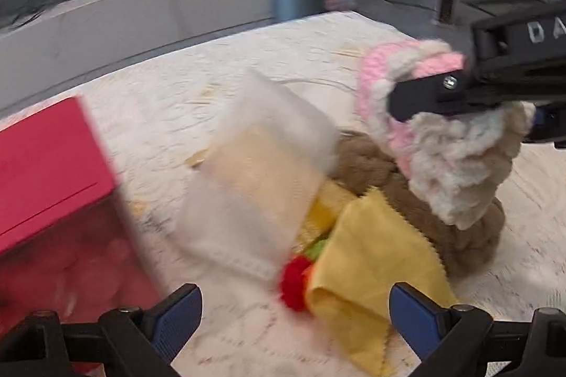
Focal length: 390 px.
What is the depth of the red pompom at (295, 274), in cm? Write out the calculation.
Real size ≈ 3.3 cm
Edge pixels: (290, 308), (298, 256)
Size in pixels = √((298 - 290)² + (308 - 256)²) = 53 px
Distance from the camera = focal length × real size / size in pixels = 390 × 3.3 / 53 = 24.3 cm
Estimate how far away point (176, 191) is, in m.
0.32
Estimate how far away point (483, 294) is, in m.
0.24
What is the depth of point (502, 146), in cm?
16.0
